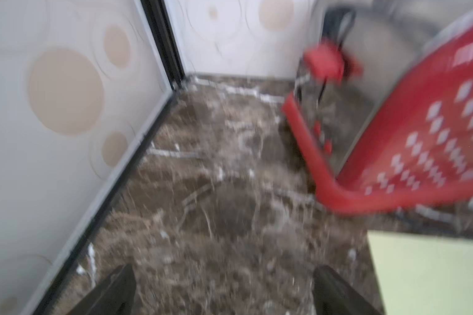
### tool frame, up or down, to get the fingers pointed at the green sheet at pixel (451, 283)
down

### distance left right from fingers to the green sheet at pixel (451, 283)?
21.1 centimeters to the right

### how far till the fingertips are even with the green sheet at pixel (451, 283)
5.9 centimeters

